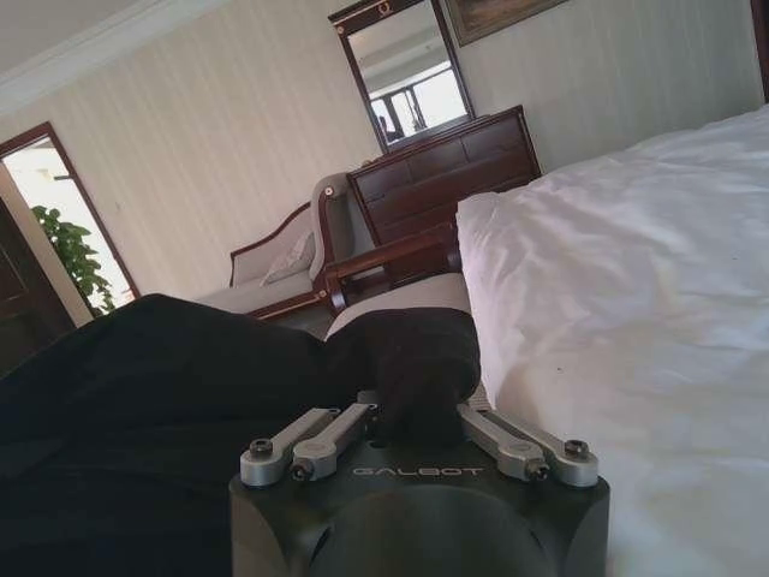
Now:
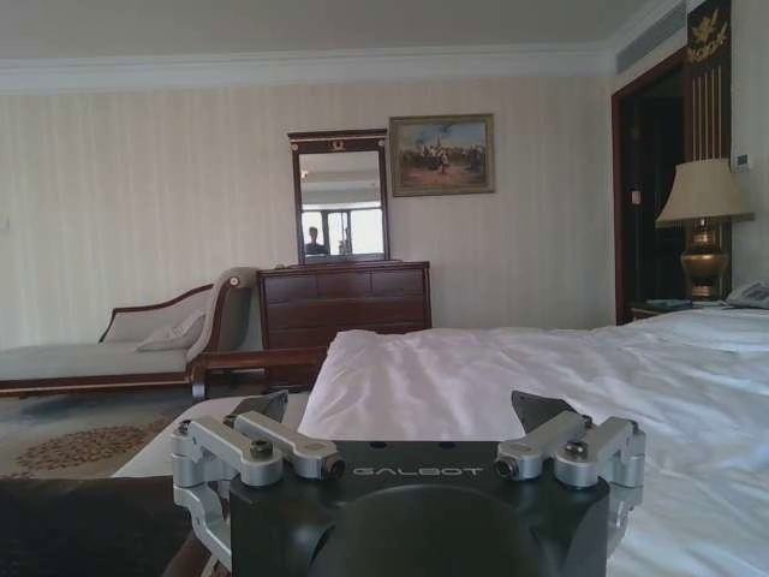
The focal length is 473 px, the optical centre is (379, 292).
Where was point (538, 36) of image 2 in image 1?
out of view
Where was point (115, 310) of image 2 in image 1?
[233, 254]
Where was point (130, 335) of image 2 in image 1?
[253, 273]
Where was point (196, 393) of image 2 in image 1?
[337, 303]
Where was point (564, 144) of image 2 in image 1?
out of view
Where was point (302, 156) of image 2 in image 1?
[351, 38]
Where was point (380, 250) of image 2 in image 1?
[461, 113]
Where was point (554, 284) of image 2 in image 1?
[675, 83]
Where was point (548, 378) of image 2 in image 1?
[746, 168]
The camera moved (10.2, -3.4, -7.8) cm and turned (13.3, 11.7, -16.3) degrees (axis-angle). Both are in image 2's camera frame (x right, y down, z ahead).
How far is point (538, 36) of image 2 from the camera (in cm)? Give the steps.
Match in image 1: out of view, so can't triangulate
Depth ≈ 344.4 cm
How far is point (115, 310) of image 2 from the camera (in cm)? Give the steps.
Match in image 1: (233, 254)
Lens distortion: small
Corrected for the turn = (233, 254) rotated by (-13.3, -11.7, 16.3) degrees = (122, 307)
Shift in x = 122 − 115 = 7 px, too small to triangulate
Depth ≈ 350.1 cm
